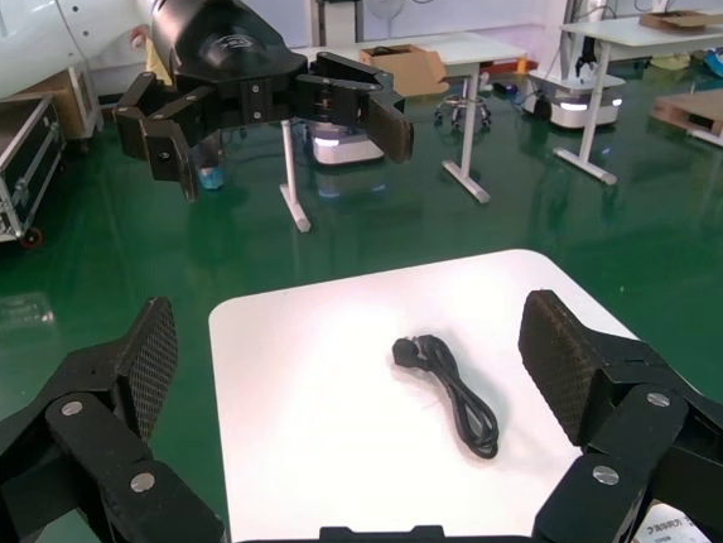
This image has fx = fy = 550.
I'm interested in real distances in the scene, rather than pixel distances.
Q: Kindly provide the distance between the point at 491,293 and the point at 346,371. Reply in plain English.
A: I'd say 295 mm.
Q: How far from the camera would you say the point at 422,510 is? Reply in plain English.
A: 577 mm.
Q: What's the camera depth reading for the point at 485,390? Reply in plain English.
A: About 725 mm from the camera.
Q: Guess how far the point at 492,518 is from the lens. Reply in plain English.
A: Close to 573 mm.
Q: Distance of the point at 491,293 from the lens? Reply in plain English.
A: Roughly 907 mm.
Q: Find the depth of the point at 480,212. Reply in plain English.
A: I'd estimate 2313 mm.
